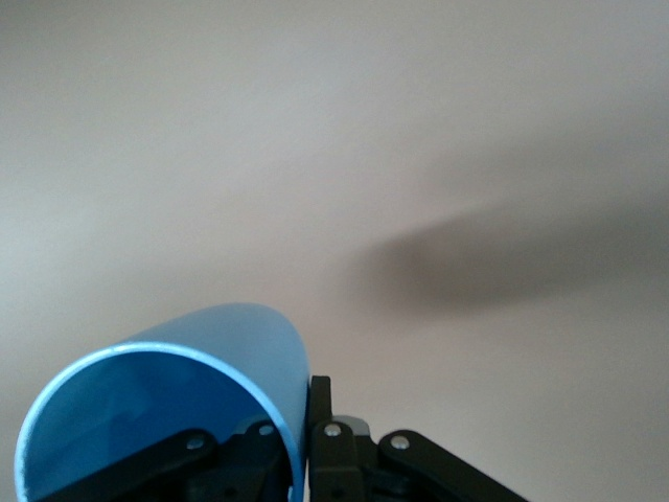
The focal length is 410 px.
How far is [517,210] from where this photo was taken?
0.296 metres

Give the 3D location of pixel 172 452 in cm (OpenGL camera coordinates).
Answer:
(-4.3, -5.3, -10.6)

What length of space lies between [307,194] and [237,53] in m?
0.119

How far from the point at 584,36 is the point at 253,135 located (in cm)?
23.9

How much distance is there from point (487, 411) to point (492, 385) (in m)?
0.027

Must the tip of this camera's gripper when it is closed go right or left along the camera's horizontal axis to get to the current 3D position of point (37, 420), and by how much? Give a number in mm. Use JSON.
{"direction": "left", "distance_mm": 71}

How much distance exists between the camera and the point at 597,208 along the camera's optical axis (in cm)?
28.3

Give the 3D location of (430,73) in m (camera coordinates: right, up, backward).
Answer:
(0.065, 0.125, -0.282)

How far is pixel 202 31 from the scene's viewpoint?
0.308m

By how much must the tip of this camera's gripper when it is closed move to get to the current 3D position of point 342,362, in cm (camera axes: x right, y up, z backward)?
(1.5, -4.0, -20.4)

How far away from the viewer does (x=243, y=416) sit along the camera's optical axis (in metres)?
0.204

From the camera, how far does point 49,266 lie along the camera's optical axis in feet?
1.352

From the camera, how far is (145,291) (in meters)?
0.394

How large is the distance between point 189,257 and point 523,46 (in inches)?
12.31

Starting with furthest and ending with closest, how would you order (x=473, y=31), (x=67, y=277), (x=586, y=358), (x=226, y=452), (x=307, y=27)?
1. (x=67, y=277)
2. (x=586, y=358)
3. (x=307, y=27)
4. (x=473, y=31)
5. (x=226, y=452)

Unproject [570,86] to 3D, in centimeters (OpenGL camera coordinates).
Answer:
(15.4, 11.0, -26.5)

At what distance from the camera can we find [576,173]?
0.916 feet

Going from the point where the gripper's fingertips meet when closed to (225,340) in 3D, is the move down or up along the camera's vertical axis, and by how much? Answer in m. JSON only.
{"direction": "up", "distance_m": 0.032}

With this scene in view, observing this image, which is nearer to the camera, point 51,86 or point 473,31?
point 473,31

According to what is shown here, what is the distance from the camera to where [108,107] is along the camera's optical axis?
34.5 cm

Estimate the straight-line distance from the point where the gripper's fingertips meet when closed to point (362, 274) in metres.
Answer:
0.182

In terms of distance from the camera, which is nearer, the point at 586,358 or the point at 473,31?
the point at 473,31

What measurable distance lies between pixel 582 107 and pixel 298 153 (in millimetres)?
202

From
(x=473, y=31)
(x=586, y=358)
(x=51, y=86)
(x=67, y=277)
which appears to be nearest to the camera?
(x=473, y=31)

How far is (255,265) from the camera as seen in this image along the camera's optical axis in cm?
35.8

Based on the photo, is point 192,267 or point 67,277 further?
point 67,277

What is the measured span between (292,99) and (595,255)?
253 mm
